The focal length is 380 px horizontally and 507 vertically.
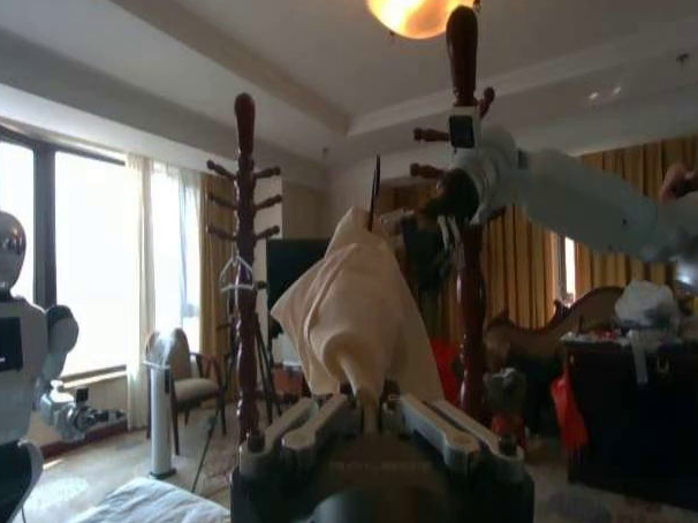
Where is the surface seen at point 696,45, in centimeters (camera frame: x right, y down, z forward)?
(275.0, -128.2, 296.3)

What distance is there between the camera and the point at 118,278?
4.321 m

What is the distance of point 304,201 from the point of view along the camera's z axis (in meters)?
5.580

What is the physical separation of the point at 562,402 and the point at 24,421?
317.9 centimetres

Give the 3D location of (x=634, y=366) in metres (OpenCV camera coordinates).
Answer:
(2.002, 0.555, 2.599)

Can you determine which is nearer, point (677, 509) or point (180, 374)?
point (677, 509)

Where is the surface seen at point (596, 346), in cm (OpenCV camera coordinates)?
(181.8, 46.7, 272.8)

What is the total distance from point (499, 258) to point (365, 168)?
2.012 m

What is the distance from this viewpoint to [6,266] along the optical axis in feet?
4.402

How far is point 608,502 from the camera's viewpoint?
100.70 inches

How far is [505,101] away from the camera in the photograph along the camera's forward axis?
3.863 meters

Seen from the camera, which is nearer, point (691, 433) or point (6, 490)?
point (6, 490)

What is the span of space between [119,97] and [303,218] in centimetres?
275.0

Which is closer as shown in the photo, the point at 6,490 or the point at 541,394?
the point at 6,490

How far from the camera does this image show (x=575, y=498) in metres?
2.644

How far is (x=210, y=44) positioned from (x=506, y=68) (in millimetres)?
2662

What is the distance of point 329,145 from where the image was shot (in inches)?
184.45

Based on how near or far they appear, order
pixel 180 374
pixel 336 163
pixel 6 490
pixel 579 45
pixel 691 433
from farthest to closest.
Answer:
pixel 336 163 → pixel 180 374 → pixel 579 45 → pixel 691 433 → pixel 6 490

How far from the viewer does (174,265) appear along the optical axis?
15.639 feet

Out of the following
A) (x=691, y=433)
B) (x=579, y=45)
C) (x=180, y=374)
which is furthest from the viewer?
(x=180, y=374)

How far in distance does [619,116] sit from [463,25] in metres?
4.090

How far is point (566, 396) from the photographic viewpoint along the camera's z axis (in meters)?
2.799

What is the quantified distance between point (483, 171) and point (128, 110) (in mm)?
3519
